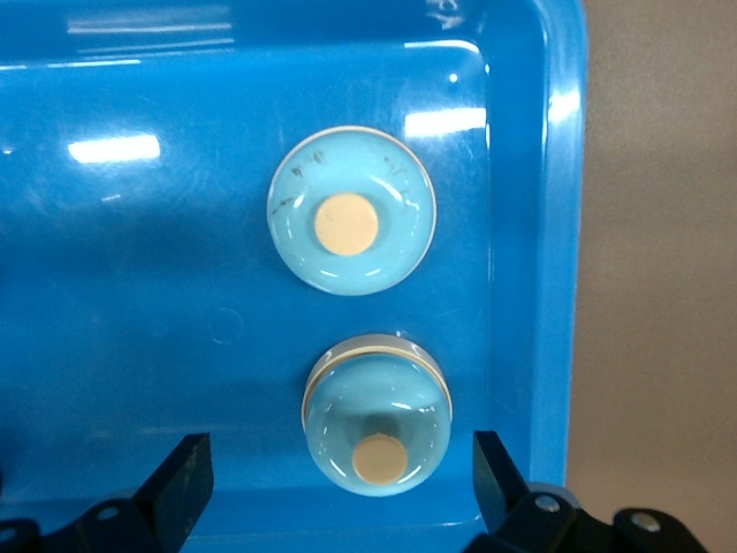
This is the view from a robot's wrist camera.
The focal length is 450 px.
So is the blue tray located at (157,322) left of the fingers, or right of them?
Going by the photo, left.
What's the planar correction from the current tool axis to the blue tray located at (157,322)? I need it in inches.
The gripper should go 3.2 in left and 1.5 in up.
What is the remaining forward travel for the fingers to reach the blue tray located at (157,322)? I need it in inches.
Estimated 1.4 in.
